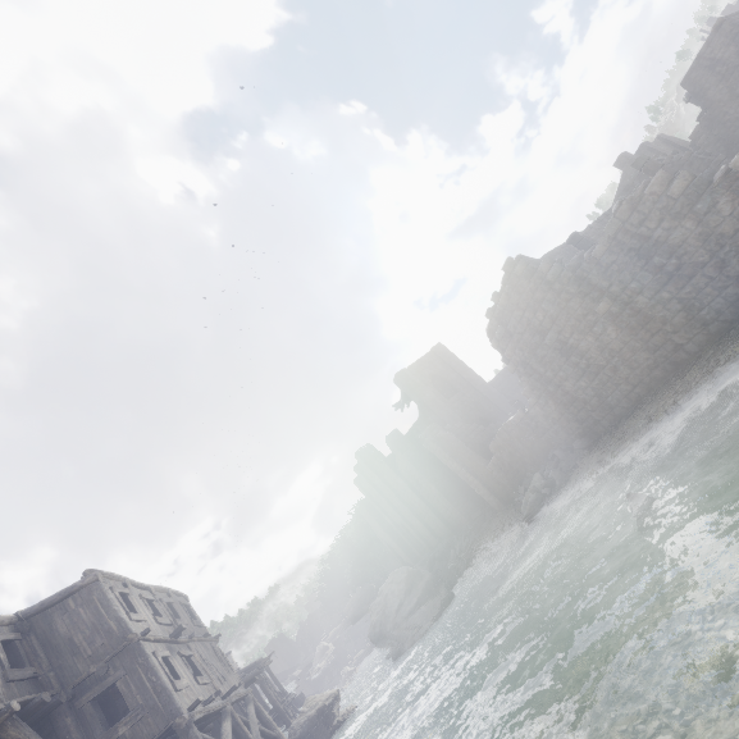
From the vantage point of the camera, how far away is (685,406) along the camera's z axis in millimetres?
11378

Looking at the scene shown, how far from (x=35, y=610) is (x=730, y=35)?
49.4 metres

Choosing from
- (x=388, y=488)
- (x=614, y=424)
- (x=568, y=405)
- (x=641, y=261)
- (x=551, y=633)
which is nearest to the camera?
(x=551, y=633)

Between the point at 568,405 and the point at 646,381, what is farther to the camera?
the point at 568,405

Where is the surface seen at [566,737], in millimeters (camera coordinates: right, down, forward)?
(2854, 5293, 5722)

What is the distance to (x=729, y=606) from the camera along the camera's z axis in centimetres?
496

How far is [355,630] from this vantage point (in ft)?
230

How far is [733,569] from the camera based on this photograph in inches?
214

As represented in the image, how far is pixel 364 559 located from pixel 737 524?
6897 cm

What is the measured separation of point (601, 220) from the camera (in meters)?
29.1

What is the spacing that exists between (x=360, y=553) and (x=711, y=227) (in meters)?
68.6

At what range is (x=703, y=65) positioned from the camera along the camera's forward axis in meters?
29.6

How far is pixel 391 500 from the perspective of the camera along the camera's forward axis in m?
44.3

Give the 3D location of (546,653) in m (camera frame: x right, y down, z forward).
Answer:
(3.74, 5.98, 8.40)

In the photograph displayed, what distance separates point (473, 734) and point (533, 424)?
1406 centimetres

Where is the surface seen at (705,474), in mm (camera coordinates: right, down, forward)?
(7071, 2210, 8329)

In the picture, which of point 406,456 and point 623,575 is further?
point 406,456

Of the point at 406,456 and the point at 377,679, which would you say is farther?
the point at 406,456

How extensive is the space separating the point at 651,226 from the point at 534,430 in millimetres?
10982

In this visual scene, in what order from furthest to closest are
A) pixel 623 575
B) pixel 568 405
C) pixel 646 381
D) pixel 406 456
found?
pixel 406 456, pixel 568 405, pixel 646 381, pixel 623 575

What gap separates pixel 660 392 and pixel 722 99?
101 feet

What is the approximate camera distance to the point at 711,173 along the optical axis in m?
10.5

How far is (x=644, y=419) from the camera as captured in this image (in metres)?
13.6
